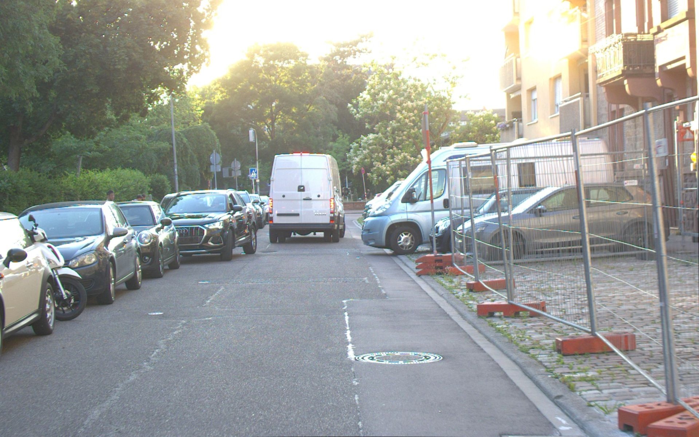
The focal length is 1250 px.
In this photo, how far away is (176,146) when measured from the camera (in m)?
62.8

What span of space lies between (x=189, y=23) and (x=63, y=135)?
10.1 meters

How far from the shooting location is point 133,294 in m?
19.8

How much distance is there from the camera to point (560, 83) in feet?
152

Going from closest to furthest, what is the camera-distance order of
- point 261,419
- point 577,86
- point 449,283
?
point 261,419
point 449,283
point 577,86

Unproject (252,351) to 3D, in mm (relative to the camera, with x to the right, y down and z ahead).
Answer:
(-929, 1341, 12207)

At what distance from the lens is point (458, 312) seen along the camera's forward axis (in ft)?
53.0

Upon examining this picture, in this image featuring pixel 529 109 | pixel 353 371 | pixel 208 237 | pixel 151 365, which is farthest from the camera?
pixel 529 109

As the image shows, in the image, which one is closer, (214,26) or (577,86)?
(214,26)

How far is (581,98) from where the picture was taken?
4276 cm

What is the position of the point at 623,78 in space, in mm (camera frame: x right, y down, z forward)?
(7140, -3468, 32179)

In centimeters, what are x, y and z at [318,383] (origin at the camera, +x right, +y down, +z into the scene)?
(-24, 137, 1019)

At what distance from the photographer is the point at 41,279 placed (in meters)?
13.3

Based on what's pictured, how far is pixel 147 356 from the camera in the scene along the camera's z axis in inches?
472

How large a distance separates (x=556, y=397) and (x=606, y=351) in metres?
1.87

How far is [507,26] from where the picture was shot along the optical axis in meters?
56.9

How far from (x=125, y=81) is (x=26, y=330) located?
25.5 metres

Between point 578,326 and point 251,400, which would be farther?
point 578,326

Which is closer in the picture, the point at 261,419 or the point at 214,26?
the point at 261,419

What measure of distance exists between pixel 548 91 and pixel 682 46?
2054cm

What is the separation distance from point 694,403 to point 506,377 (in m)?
2.10

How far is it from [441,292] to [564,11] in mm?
29178

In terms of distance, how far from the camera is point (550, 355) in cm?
1153
